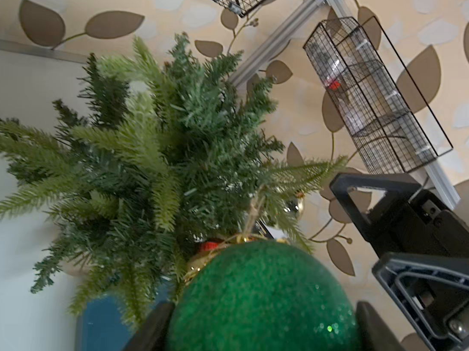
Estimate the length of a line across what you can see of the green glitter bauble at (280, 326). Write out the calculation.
Physical size: about 4.9 cm
Edge pixels: (169, 326), (357, 326)
Size in the image = 357 - 169 = 188 px
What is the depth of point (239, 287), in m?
0.07
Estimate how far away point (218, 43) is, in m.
0.79
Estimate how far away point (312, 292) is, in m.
0.07
